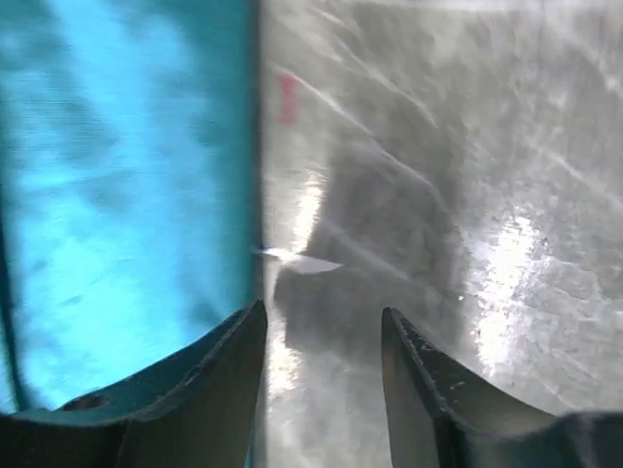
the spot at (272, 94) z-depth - 15.2 cm
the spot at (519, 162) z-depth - 14.0 cm
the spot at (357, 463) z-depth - 16.7 cm
